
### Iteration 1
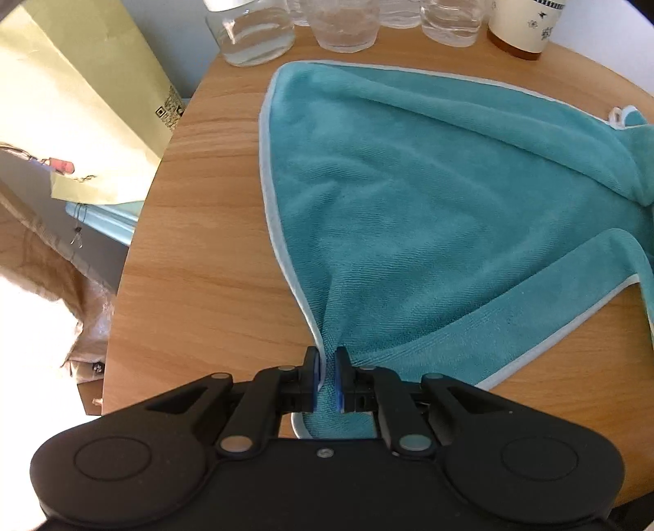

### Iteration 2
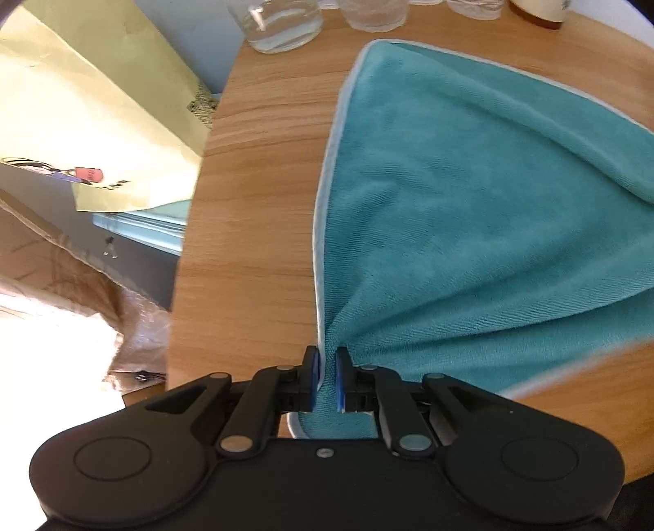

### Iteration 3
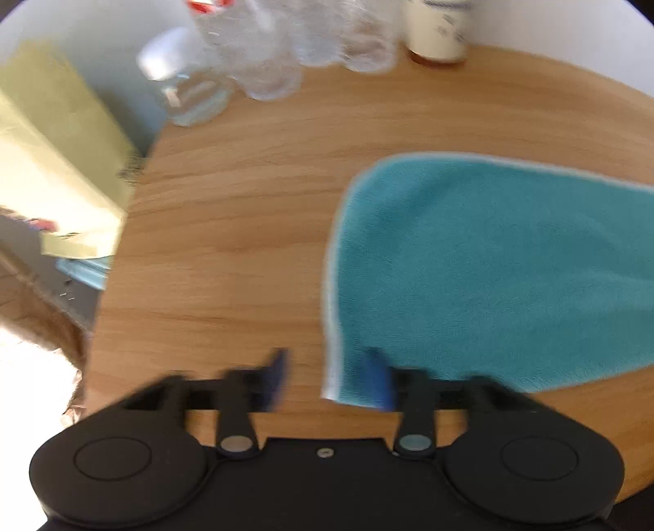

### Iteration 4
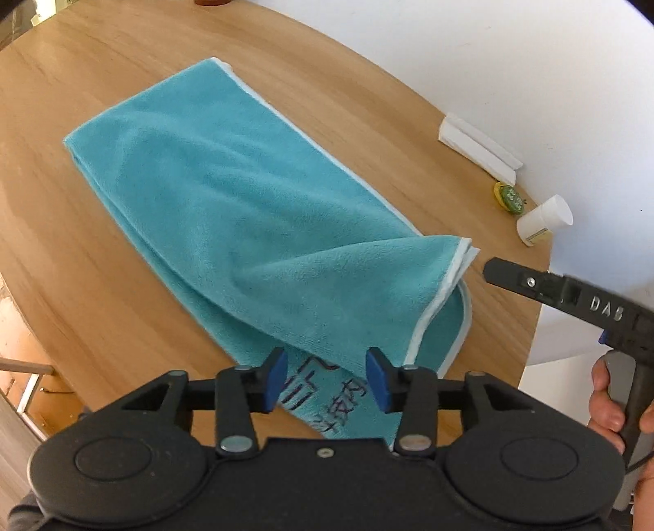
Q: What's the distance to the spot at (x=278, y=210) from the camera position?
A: about 22.2 centimetres
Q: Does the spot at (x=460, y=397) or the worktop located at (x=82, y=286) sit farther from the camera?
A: the worktop located at (x=82, y=286)
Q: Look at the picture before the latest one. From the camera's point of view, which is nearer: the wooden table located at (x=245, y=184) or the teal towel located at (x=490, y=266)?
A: the teal towel
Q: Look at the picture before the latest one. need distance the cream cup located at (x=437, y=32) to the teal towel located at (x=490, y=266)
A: about 22.0 centimetres
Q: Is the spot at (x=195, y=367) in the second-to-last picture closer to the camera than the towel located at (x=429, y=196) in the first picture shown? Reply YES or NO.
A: NO
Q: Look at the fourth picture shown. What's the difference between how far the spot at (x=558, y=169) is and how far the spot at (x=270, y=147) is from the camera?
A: about 6.6 centimetres
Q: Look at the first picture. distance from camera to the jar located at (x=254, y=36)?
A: about 21.0 centimetres
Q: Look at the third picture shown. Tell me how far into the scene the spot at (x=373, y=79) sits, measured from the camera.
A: about 25.0 centimetres
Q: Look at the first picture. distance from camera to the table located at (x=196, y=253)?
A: about 20.4 centimetres
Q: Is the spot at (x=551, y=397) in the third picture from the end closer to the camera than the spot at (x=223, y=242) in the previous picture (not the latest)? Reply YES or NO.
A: YES
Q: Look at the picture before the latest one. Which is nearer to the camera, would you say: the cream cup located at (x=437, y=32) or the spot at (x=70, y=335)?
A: the cream cup located at (x=437, y=32)
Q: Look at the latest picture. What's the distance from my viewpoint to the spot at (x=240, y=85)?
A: about 25.5 centimetres
